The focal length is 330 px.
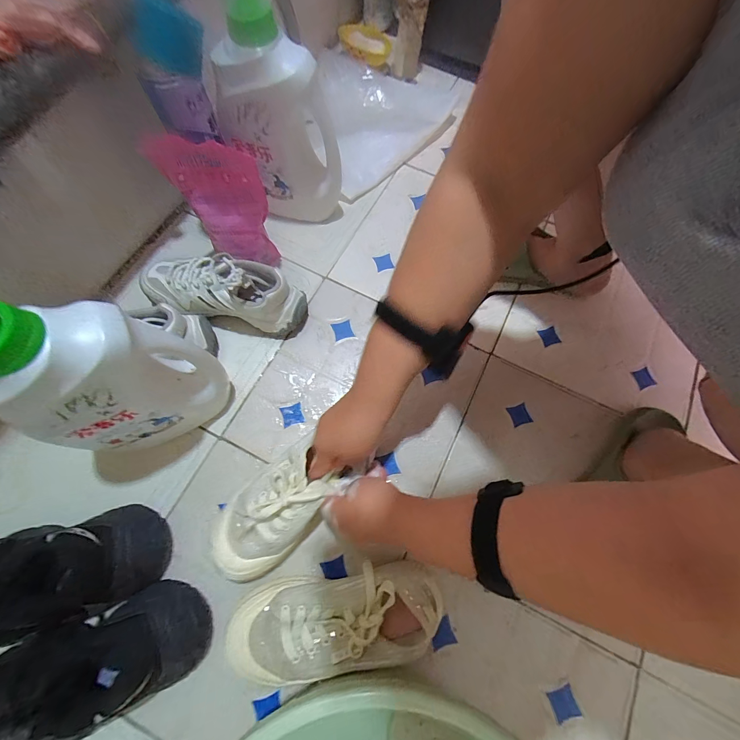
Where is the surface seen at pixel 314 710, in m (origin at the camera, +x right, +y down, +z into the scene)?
(-0.044, 0.268, 0.257)

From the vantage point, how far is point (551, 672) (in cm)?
38.9

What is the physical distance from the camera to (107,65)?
13.89 inches

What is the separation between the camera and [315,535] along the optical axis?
428mm

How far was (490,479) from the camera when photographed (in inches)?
17.79

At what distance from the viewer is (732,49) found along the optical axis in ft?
0.419

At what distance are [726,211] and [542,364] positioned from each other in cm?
39.0

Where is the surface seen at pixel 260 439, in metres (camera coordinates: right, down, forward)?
(-0.157, 0.099, 0.468)

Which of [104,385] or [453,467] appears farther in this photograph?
[453,467]

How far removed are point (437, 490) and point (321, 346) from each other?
0.271 m

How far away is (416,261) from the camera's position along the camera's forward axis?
275 mm

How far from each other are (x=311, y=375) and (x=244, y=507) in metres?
0.200

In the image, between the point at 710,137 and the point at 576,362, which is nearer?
the point at 710,137

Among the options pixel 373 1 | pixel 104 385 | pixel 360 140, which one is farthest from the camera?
pixel 373 1

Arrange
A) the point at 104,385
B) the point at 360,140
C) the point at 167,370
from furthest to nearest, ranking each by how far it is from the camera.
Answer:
the point at 360,140 > the point at 167,370 > the point at 104,385

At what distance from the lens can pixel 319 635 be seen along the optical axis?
36.0cm

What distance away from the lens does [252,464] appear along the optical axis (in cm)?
45.7

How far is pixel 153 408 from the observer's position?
1.193 feet

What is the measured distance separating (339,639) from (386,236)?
0.585 m

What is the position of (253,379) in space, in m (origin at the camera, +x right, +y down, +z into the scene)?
(-0.178, 0.014, 0.500)

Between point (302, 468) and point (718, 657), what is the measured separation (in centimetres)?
33.9

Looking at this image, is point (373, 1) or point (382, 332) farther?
point (373, 1)

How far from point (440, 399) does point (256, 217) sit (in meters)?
0.375
